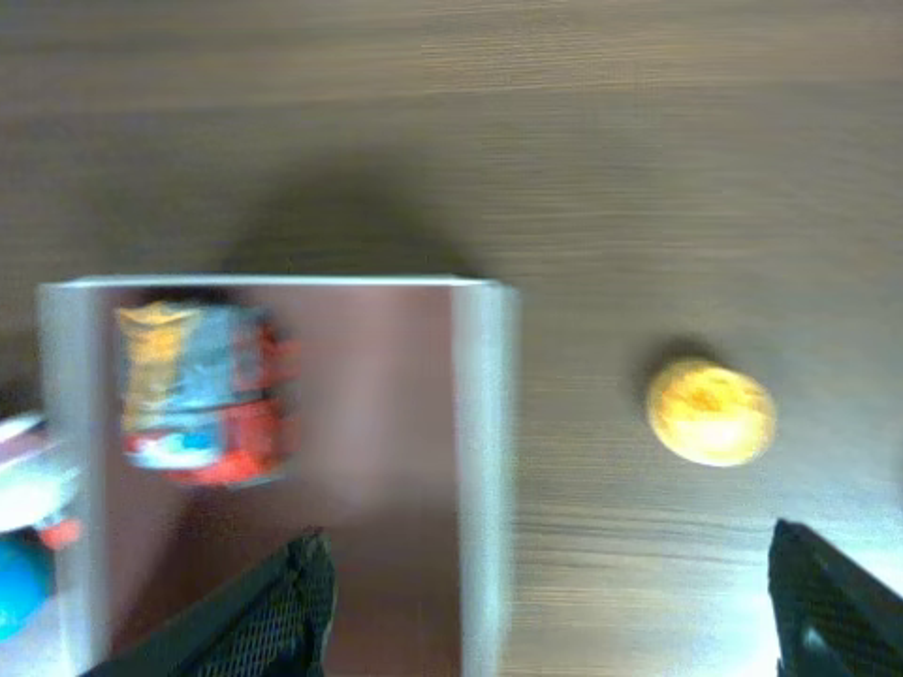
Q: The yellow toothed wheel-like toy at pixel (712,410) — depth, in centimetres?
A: Around 31.8 centimeters.
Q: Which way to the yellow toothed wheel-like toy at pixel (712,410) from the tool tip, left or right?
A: Right.
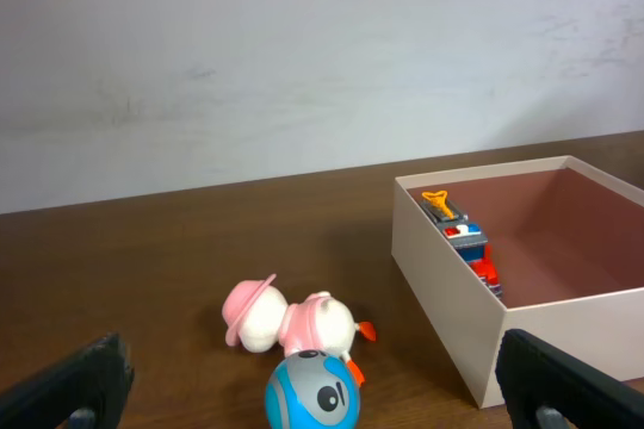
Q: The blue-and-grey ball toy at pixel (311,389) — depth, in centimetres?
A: Around 21.9 centimeters.
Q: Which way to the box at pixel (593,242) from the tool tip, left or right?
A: Right.
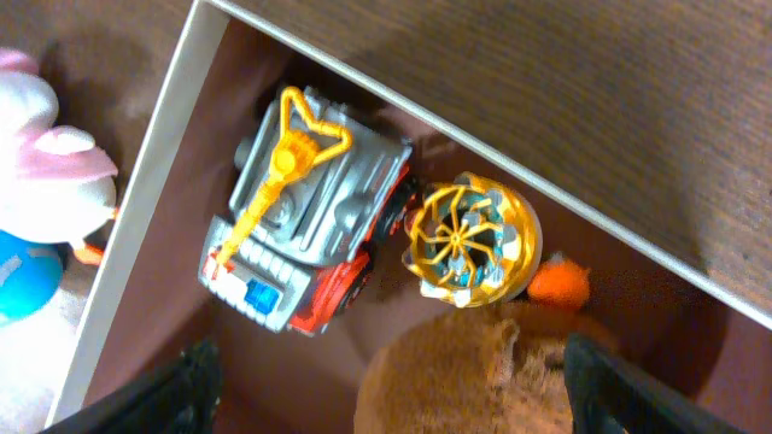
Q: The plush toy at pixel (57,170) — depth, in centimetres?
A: Around 19.4 centimeters.
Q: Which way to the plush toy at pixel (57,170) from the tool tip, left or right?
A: Left.
